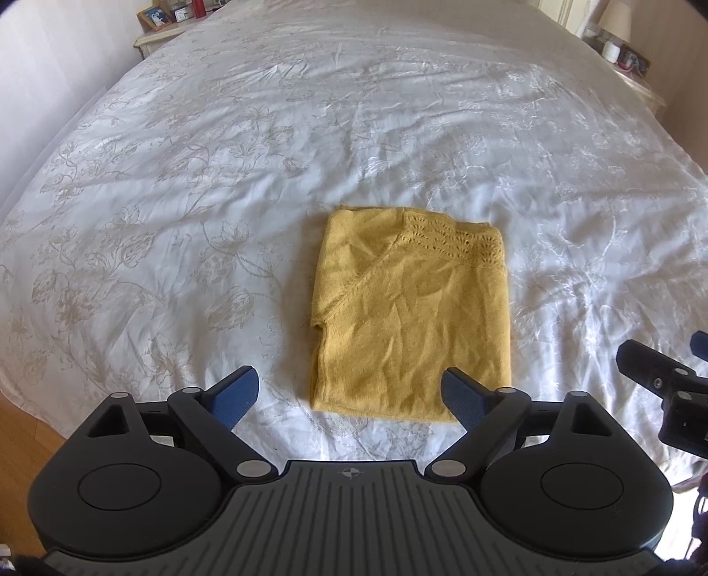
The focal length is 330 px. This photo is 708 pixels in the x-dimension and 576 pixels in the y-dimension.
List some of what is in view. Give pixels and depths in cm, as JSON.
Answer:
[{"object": "white bedspread", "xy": [221, 177], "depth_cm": 39.8}, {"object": "small yellow knit garment", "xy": [411, 319], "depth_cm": 30.4}]

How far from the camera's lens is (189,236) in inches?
13.81

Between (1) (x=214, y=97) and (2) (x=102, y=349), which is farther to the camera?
(1) (x=214, y=97)

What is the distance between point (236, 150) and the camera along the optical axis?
421mm

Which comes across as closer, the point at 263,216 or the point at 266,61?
the point at 263,216

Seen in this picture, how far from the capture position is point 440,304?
30.9 centimetres

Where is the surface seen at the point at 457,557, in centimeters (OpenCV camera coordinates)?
(1.7, 4.1, 3.8)

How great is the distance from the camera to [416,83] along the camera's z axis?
0.510 meters

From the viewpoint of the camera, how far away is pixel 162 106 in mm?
505

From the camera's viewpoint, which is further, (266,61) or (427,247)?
(266,61)

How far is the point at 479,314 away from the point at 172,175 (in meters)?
0.435

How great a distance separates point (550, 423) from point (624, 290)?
37.4 cm

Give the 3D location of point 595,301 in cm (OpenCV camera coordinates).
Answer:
(28.8, 0.5, 31.0)

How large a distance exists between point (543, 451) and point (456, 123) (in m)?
0.511

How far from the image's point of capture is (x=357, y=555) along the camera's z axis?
1.57 inches

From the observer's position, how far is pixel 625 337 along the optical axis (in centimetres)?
28.6

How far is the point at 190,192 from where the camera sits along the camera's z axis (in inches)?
15.14

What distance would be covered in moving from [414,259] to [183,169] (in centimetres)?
34.6
